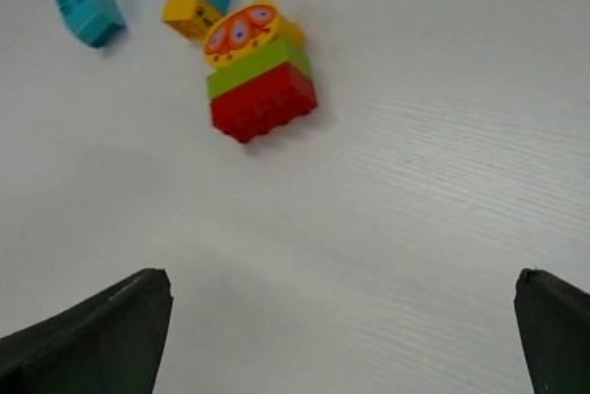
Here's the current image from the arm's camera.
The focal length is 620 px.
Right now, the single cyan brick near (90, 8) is 432 millimetres from the gripper tips.
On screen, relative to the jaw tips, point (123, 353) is lower.
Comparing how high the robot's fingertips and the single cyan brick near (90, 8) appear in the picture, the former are lower.
